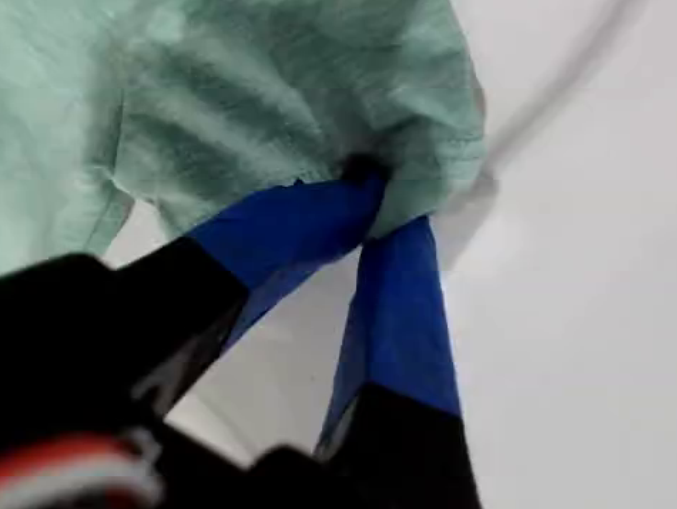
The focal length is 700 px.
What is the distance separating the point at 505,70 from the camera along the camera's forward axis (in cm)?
14.5

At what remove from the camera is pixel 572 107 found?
146 millimetres

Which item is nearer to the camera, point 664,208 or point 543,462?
point 664,208

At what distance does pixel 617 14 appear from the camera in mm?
134

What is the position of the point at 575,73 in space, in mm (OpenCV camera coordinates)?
(49, -38, 142)

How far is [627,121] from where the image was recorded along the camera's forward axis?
5.70 inches

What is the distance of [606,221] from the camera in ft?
0.52

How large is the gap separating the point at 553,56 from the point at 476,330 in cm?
7.8

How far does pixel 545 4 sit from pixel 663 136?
3.8 cm

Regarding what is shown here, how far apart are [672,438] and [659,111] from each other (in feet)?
0.32

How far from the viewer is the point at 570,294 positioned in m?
0.17

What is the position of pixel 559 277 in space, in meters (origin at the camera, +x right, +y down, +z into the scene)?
(0.055, 0.006, 0.171)

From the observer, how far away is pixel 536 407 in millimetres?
198

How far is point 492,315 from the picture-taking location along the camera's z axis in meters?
0.18

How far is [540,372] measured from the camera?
191 millimetres

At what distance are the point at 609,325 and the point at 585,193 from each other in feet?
0.13

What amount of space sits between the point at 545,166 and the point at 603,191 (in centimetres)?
1.4

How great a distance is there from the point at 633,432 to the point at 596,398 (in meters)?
0.02

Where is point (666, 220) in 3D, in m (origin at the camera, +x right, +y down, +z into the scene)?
(0.074, -0.008, 0.155)
